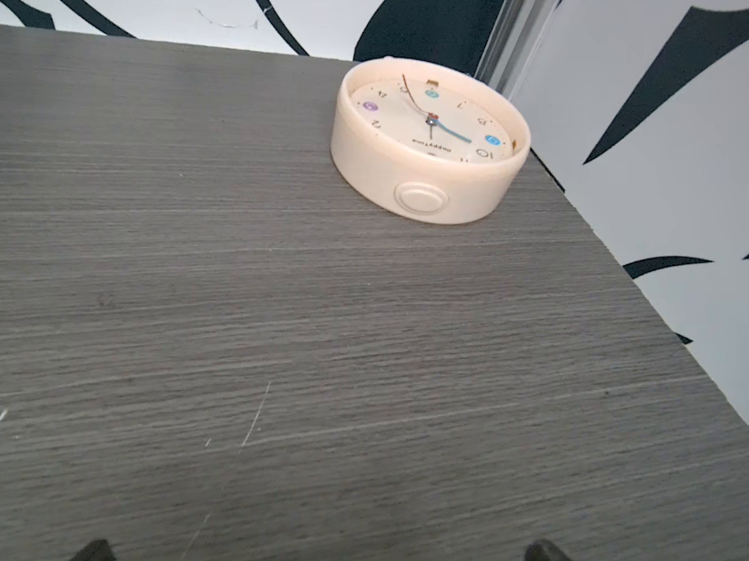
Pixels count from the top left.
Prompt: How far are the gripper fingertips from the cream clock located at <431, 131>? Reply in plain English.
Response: That's about 23.6 centimeters.

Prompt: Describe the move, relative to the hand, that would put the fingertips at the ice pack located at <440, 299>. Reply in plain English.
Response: I can't answer that: there isn't an ice pack in the photo.

